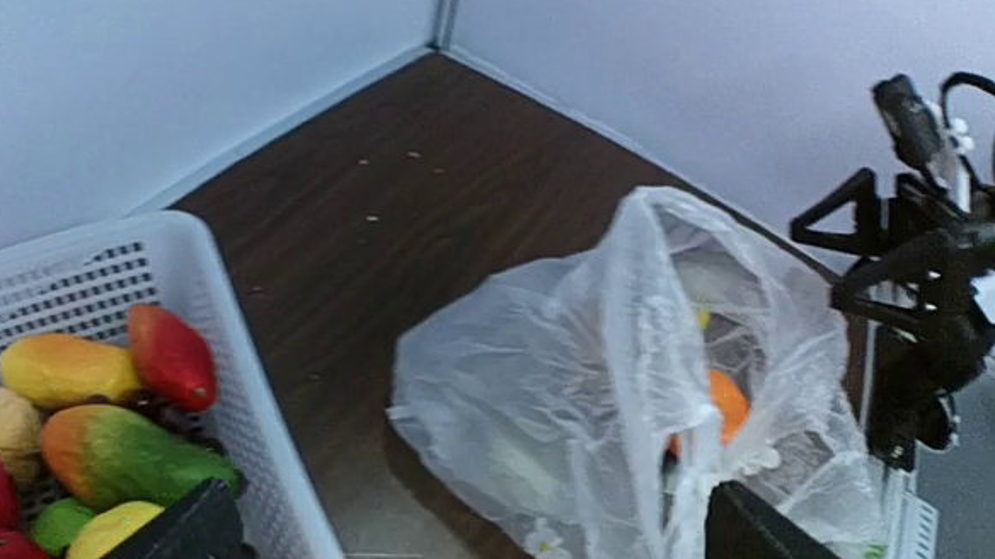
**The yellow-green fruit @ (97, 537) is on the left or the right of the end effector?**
left

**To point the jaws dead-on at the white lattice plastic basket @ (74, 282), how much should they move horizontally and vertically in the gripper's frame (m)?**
left by 0.290m, then down by 0.097m

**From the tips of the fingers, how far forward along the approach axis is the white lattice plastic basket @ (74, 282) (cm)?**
23.7cm

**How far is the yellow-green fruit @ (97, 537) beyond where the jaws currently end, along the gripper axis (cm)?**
5.6cm

